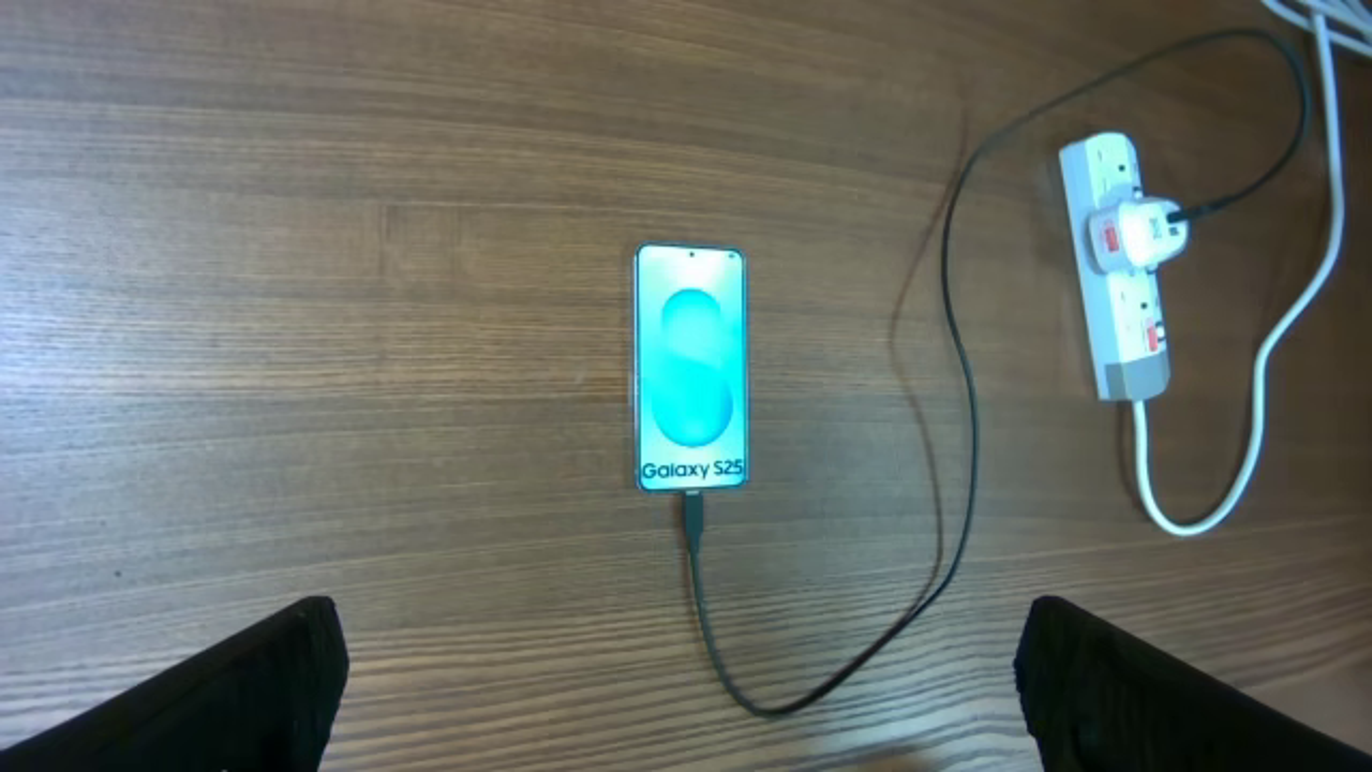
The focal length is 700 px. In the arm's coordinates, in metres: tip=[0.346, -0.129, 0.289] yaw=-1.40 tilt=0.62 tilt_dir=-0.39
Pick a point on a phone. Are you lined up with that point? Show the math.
Phone: pixel (689, 277)
Spot straight below the gripper: (487, 476)
Gap right in the picture ≈ 0.114 m
Gap up in the picture ≈ 0.117 m
Picture right, in the arm's axes = (cos(yaw), sin(yaw)) = (cos(-1.40), sin(-1.40)) = (0.170, -0.985)
Picture up, in the arm's axes = (-sin(yaw), cos(yaw)) = (0.985, 0.170)
Move = gap right × picture right + gap up × picture up = 0.114 × (0.170, -0.985) + 0.117 × (0.985, 0.170) = (0.135, -0.092) m
New position = tip + move = (0.346, -0.129) + (0.135, -0.092) = (0.481, -0.221) m
Distance to move = √(0.135² + (-0.092)²) = 0.163 m
Lined up (within 0.02 m)? 0.163 ≥ 0.02, so no
